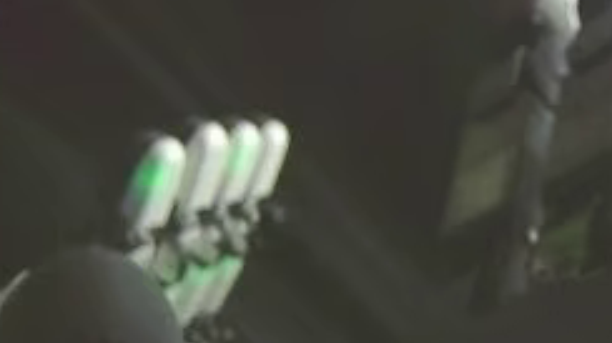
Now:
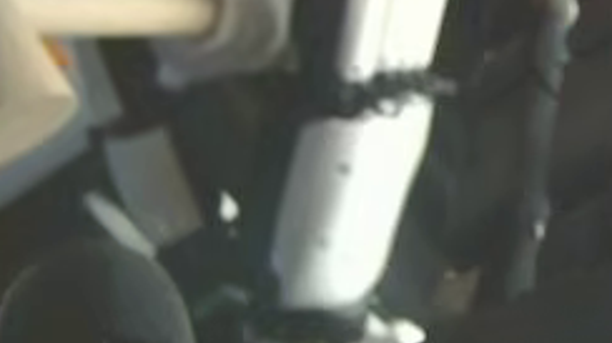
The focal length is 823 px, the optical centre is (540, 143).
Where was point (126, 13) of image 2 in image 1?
out of view
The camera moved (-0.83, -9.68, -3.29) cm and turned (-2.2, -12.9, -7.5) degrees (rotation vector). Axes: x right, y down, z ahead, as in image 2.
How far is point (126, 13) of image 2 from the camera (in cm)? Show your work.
Match in image 1: out of view, so can't triangulate
Estimated depth ≈ 24.2 cm
